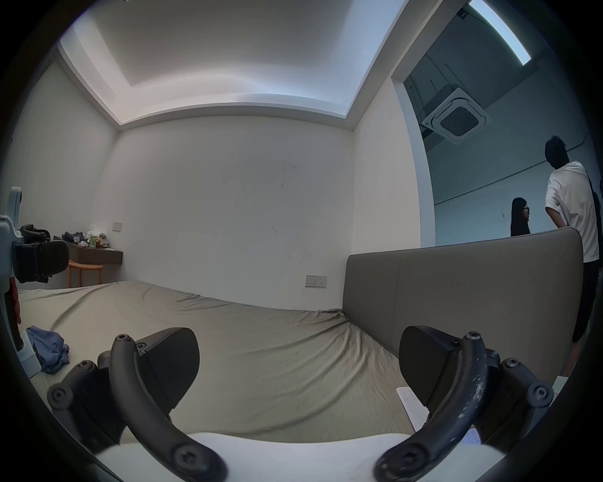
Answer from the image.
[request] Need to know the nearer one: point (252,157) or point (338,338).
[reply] Point (338,338).
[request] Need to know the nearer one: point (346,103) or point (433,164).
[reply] Point (346,103).
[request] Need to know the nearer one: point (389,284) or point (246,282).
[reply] Point (389,284).
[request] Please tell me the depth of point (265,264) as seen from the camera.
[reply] Around 1.42 metres.
